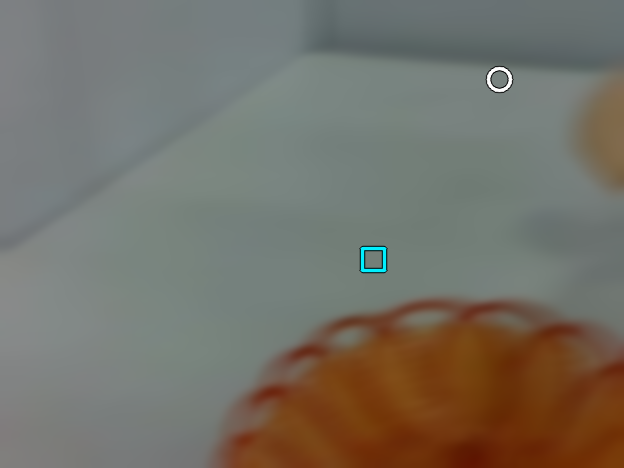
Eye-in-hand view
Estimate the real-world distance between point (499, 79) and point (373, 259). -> 14.0 inches
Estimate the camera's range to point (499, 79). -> 34.2 inches
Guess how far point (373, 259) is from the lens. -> 22.3 inches
